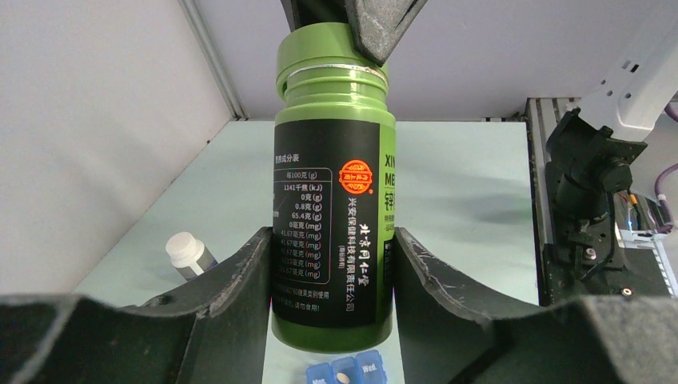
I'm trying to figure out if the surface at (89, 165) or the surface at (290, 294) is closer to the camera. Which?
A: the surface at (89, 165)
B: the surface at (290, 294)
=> B
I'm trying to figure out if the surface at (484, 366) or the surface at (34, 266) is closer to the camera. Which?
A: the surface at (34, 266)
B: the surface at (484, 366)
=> B
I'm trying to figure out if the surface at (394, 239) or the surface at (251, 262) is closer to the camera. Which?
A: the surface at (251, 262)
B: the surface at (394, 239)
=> A
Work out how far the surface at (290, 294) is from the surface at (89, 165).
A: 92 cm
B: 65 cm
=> B
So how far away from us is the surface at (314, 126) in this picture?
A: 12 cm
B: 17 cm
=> A
